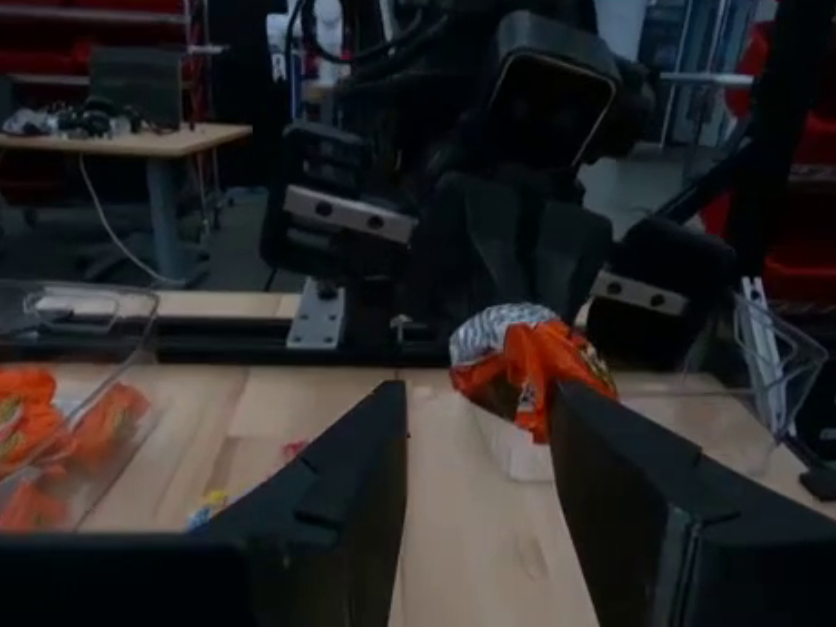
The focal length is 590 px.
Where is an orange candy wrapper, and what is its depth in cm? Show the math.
Pixel: (518, 351)
Edges: (496, 413), (566, 325)
Size in the image = √((566 - 496)² + (413 - 325)²) = 112 px
Actual size ≈ 2.8 cm
Depth = focal length × actual size / size in the image = 590 × 2.8 / 112 = 14.8 cm
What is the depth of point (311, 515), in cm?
6.1
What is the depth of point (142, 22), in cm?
292.0
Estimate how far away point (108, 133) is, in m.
2.37
